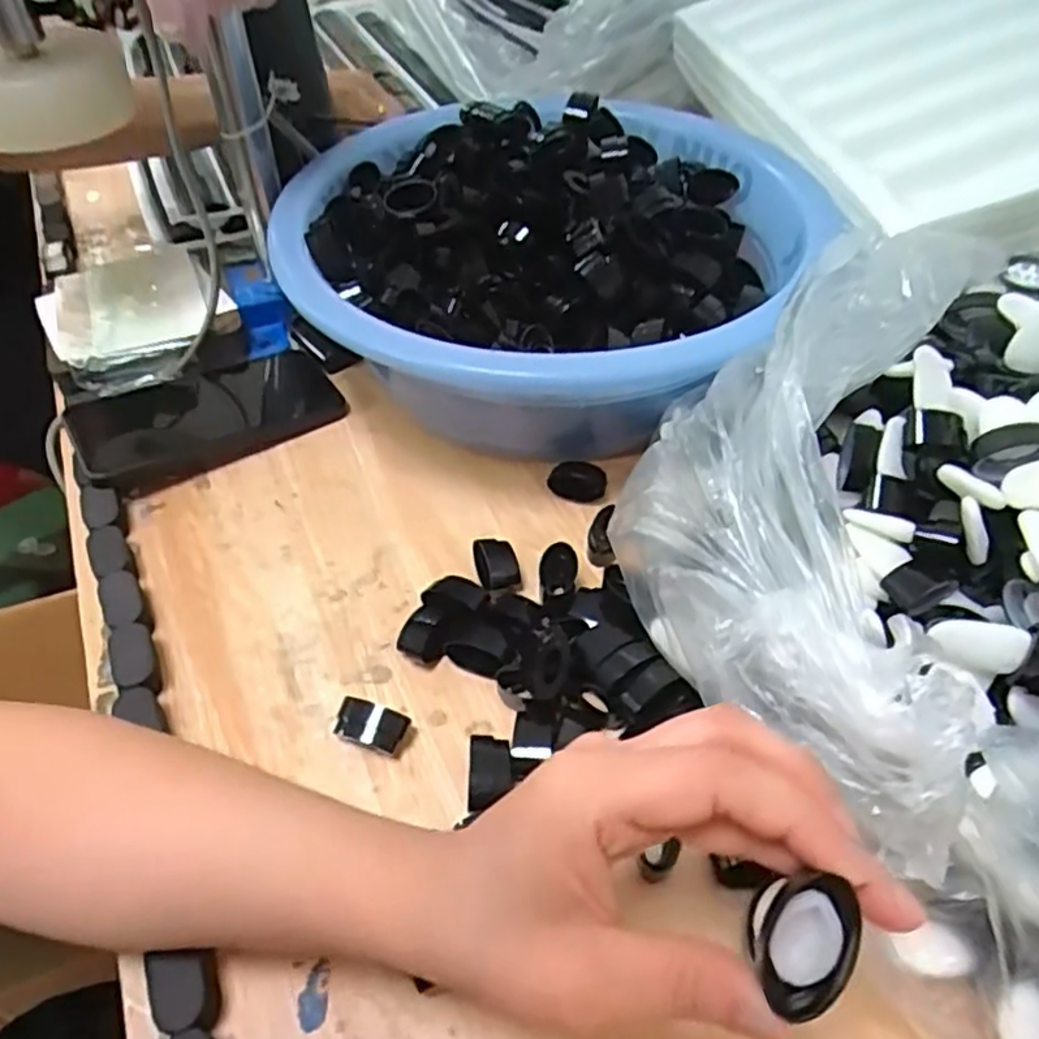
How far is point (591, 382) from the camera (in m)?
0.472
